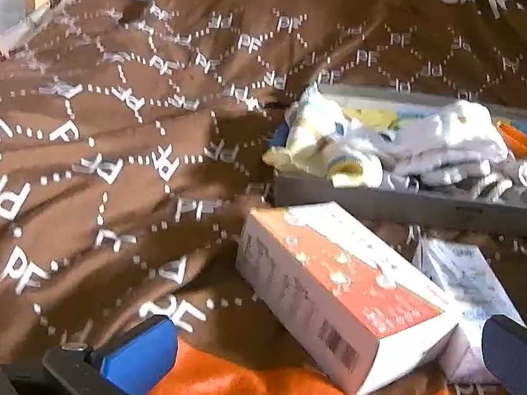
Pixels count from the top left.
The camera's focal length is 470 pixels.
- Sanity check: how long is the orange-and-white box really? (in centimeters) Leave out the unit.
= 13.9
- Range to the orange-and-white box? (in centimeters) Leave out the unit.
= 24.0
- The grey tray is how far from the camera? (in centimeters) Leave out the unit.
= 39.4
- what depth is the brown patterned quilt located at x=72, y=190 at
(in centimeters) Leave out the unit.
= 28.5
